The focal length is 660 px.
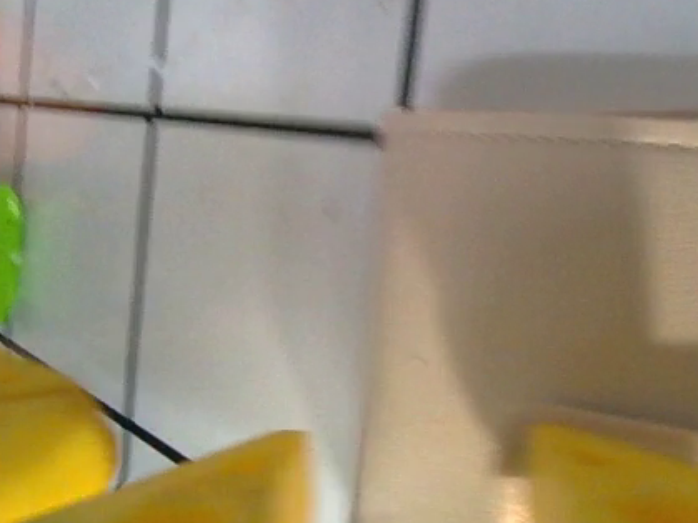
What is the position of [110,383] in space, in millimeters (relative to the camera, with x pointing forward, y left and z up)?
(229, 79, -41)

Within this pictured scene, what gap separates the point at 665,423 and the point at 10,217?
0.26 m

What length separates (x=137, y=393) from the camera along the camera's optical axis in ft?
0.71

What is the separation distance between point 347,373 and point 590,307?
0.07m

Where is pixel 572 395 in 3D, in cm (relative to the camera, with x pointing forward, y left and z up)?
(9.2, -3.2, -1.9)

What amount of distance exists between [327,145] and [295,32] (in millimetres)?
31

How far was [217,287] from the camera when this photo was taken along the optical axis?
0.612 ft

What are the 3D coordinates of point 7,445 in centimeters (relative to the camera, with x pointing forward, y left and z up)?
(9.4, 4.6, -2.5)

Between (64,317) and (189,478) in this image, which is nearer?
(189,478)

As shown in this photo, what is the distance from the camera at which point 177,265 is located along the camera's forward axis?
0.20 metres

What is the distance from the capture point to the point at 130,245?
0.22 m

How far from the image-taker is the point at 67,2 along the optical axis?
9.61 inches

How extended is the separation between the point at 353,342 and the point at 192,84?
0.305 feet

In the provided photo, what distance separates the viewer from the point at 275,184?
0.552 ft

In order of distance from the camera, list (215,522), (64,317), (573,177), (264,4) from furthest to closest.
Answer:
(64,317) > (264,4) > (573,177) > (215,522)

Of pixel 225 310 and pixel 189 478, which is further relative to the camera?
pixel 225 310

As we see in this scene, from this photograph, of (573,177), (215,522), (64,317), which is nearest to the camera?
(215,522)

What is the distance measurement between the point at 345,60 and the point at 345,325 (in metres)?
0.06

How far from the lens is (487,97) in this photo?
0.408 ft

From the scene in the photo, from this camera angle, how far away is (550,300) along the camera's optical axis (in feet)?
0.31

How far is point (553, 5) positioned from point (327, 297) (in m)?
0.08

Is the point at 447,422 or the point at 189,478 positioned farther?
the point at 447,422

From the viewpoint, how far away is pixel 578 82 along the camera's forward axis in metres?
0.11
